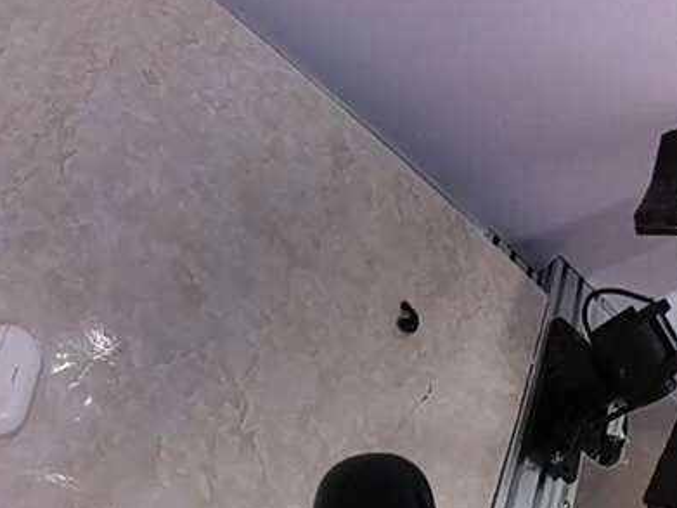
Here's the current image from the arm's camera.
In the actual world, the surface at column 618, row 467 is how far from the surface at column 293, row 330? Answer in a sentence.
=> The real-world distance between the surface at column 618, row 467 and the surface at column 293, row 330 is approximately 0.395m.
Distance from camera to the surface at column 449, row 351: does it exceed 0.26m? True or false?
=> True.
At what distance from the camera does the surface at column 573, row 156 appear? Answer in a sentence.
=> The depth at the surface at column 573, row 156 is 0.679m.
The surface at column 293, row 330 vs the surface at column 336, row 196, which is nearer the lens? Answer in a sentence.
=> From the camera's viewpoint, the closer of the surface at column 293, row 330 and the surface at column 336, row 196 is the surface at column 293, row 330.
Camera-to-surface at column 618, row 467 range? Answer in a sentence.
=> The surface at column 618, row 467 sits 0.585m from the camera.
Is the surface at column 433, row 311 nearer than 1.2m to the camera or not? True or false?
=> True.
